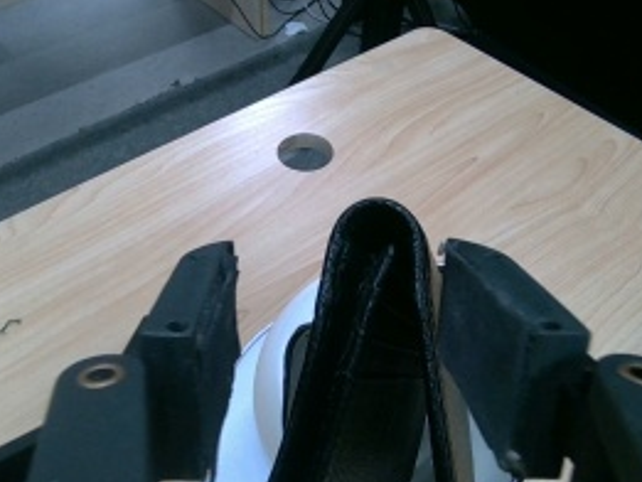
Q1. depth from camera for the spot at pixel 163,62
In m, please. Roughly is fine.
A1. ~1.58 m.

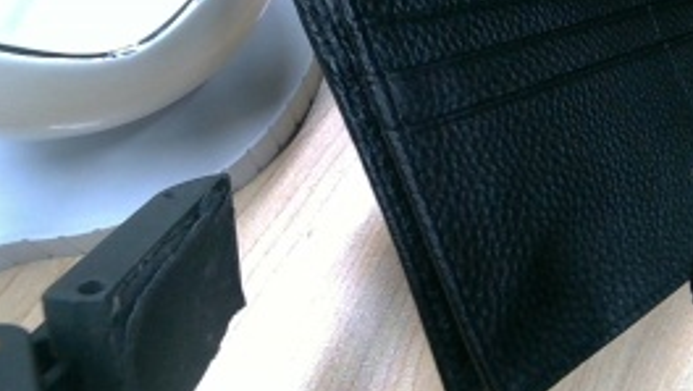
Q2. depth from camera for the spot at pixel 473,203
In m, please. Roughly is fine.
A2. ~0.12 m.

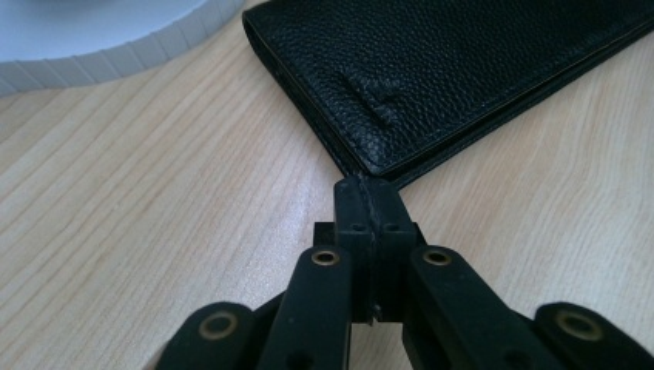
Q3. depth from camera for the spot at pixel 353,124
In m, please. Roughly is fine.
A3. ~0.11 m.

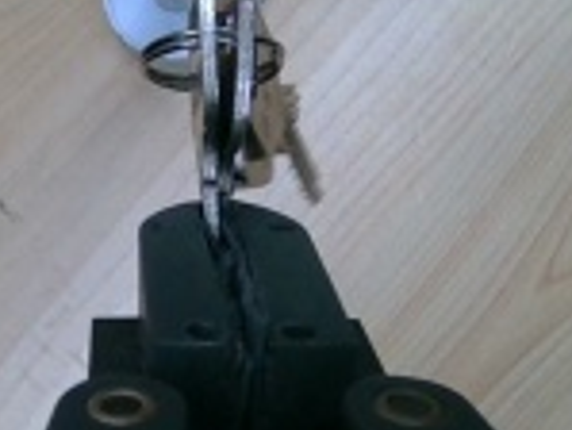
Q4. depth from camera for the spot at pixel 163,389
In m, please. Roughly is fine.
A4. ~0.07 m.

